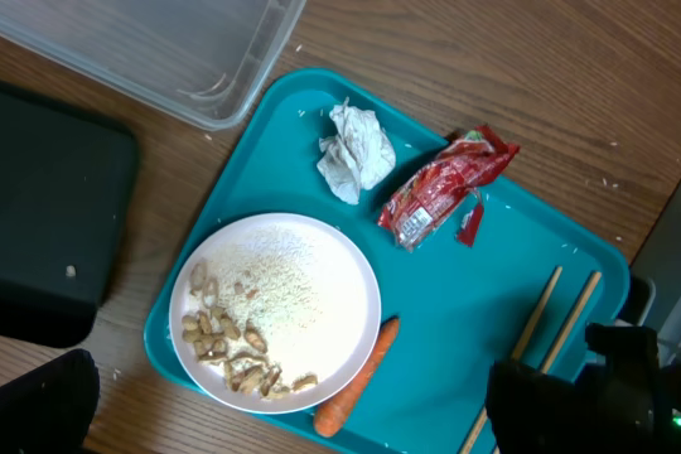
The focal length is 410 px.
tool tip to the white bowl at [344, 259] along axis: 24.6 cm
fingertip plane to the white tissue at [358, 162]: 24.6 cm
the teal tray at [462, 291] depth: 39.9 cm
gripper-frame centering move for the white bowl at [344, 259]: 4.6 cm right; 11.4 cm down
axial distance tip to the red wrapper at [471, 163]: 27.0 cm
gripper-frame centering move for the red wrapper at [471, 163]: 15.2 cm right; 3.2 cm down
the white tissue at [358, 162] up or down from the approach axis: down
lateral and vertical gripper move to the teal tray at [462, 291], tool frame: 16.4 cm right; 16.0 cm down
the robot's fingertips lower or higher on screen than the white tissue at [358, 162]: lower
